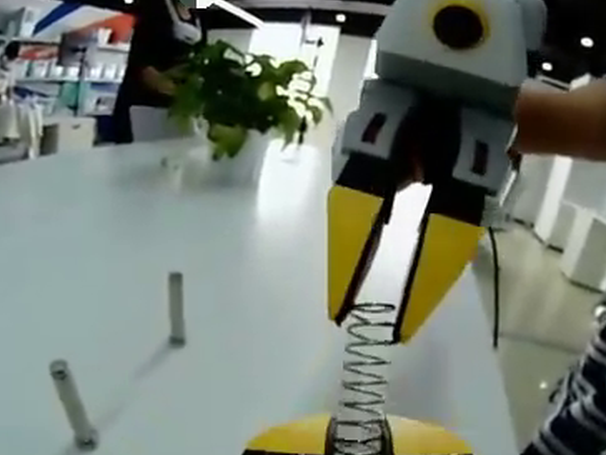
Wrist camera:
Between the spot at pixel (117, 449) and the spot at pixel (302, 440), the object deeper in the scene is the spot at pixel (117, 449).
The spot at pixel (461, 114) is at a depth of 0.158 m.
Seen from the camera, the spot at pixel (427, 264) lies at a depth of 0.112 m.
